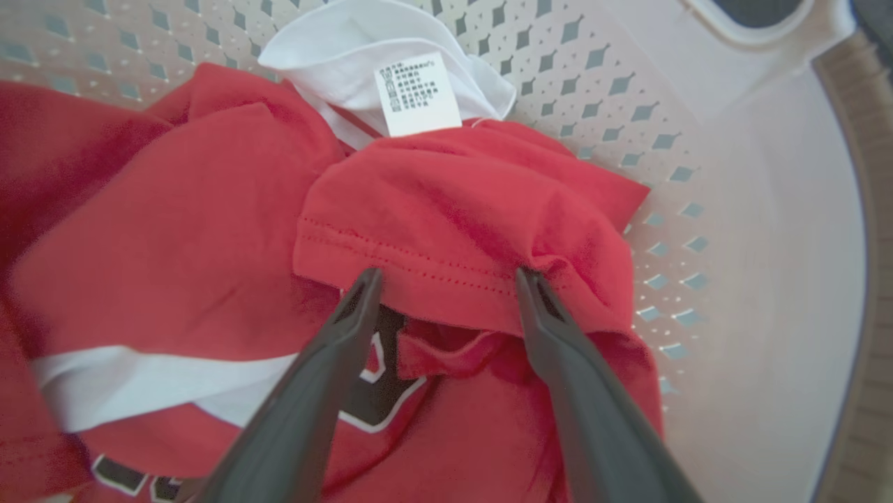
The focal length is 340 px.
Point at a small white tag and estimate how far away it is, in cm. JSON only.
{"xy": [418, 94], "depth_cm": 13.6}
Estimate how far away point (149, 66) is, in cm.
12.0
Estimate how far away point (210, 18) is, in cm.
12.5
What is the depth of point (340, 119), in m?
0.148
